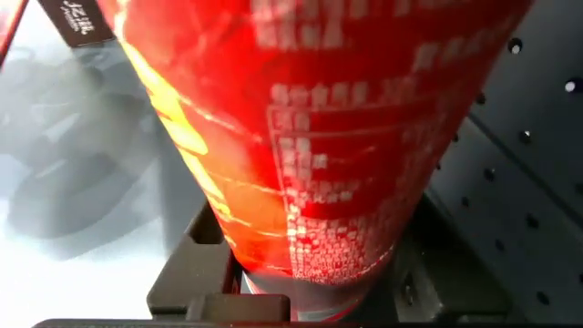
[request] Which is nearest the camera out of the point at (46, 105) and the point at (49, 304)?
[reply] The point at (49, 304).
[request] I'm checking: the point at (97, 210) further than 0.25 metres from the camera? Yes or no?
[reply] No.
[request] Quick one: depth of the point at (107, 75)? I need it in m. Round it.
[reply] 0.27 metres.
